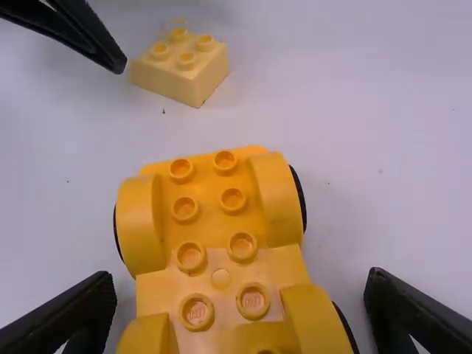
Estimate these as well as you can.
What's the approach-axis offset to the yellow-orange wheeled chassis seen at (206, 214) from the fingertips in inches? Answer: roughly 0.3 inches
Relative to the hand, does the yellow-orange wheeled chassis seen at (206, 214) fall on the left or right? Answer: left
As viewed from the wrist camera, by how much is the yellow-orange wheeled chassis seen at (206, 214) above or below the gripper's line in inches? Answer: up: 0.9 inches
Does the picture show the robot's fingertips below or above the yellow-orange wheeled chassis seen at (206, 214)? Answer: below
